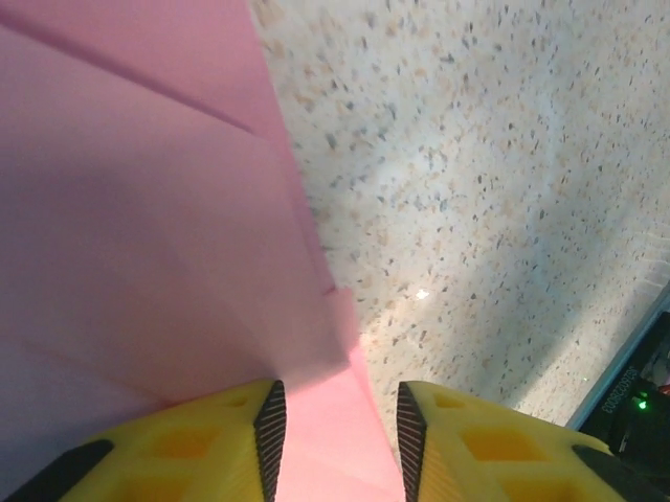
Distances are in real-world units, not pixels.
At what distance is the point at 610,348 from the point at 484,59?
23.3 cm

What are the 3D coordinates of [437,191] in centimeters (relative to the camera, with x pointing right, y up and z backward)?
(2.8, 1.6, -11.4)

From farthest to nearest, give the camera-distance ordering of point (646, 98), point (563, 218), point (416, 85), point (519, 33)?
point (646, 98) > point (563, 218) > point (519, 33) > point (416, 85)

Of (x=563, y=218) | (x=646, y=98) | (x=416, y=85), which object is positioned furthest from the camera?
(x=646, y=98)

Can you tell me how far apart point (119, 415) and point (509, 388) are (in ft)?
0.519

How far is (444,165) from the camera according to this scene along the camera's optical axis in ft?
0.370

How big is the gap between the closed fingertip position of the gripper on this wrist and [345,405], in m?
0.021

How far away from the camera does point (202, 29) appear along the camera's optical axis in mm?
66

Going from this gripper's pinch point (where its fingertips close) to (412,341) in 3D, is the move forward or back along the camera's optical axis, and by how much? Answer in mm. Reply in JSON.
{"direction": "forward", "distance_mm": 31}

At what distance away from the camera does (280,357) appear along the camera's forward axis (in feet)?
0.306

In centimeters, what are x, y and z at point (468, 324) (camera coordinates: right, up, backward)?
(4.7, -2.6, -14.2)

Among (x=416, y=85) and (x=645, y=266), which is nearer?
(x=416, y=85)

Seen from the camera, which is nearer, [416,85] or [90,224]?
[90,224]

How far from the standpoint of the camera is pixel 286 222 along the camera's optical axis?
0.085m

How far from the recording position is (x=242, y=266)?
8.2cm

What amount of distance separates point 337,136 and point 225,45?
29 mm

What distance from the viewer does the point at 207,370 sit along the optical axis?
0.083 metres

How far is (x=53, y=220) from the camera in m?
0.060

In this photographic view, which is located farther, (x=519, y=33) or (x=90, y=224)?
(x=519, y=33)

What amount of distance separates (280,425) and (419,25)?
0.099 metres

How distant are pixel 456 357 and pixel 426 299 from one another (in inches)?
1.33

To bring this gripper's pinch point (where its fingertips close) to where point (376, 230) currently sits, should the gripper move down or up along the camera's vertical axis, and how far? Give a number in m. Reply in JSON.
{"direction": "up", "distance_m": 0.039}

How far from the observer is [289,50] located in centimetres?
7.7

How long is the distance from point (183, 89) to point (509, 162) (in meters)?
0.105

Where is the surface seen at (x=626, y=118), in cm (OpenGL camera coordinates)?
(13.4, 6.1, -18.5)

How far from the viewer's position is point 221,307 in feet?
0.266

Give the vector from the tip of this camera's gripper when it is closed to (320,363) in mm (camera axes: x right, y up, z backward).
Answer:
(-5, 6, -9)
